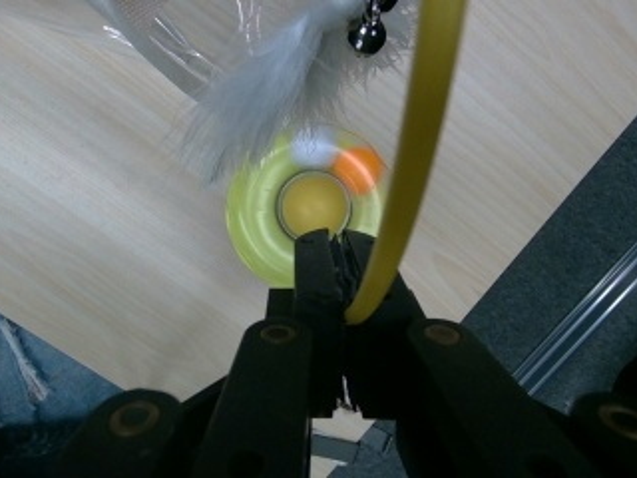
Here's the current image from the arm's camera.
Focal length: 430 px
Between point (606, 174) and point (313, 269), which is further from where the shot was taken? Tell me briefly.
My answer is point (606, 174).
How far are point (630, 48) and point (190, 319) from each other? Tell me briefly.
About 0.409 m, straight-line.
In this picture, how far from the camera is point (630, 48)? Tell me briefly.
Its depth is about 0.344 m.
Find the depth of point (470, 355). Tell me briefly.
Point (470, 355) sits about 0.068 m away.
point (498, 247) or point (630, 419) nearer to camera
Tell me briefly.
Point (630, 419) is in front.
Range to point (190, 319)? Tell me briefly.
Roughly 0.357 m.
